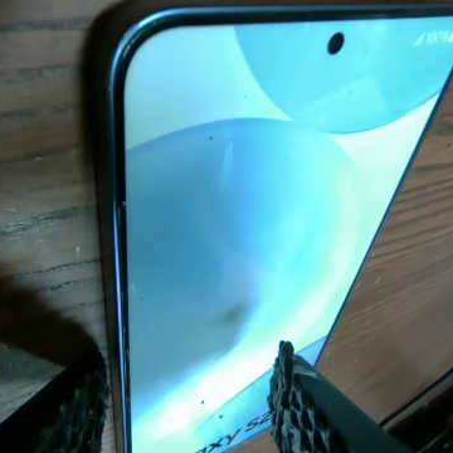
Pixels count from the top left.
Q: in the gripper's frame, how should the end effector translate to align with the phone in cm? Round it.
Answer:
right by 1cm, then up by 6cm
